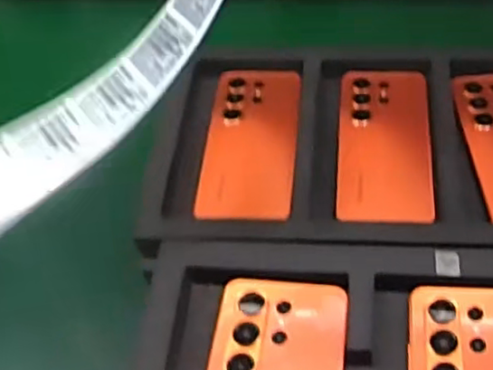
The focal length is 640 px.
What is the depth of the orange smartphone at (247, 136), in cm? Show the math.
Edge pixels: (252, 69), (239, 220)
Real span across the view ≈ 13.1 cm
Apparent span = √((252 − 239)² + (220 − 69)²) = 152 px
Distance from the camera = focal length × real span ÷ apparent span = 640 × 13.1 ÷ 152 = 55.2 cm
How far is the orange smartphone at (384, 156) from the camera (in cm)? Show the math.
Edge pixels: (385, 70), (384, 222)
Real span across the view ≈ 13.0 cm
Apparent span = √((385 − 384)² + (222 − 70)²) = 152 px
Distance from the camera = focal length × real span ÷ apparent span = 640 × 13.0 ÷ 152 = 54.7 cm
